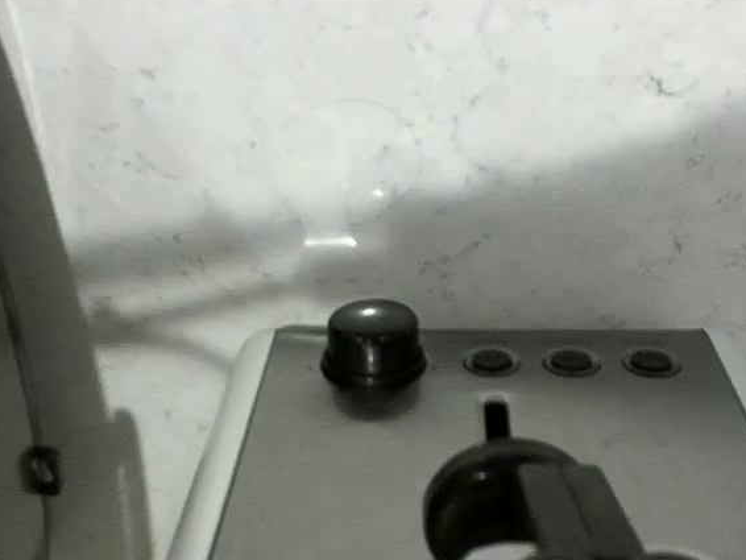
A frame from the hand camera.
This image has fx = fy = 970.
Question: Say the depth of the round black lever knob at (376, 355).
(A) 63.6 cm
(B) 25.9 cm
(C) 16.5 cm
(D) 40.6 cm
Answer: B

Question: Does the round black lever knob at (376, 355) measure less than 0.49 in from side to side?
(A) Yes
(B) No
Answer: B

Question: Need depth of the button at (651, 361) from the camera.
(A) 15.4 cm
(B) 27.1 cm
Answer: B

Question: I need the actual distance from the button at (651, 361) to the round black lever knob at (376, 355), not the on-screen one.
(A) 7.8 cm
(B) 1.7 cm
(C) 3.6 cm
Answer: A

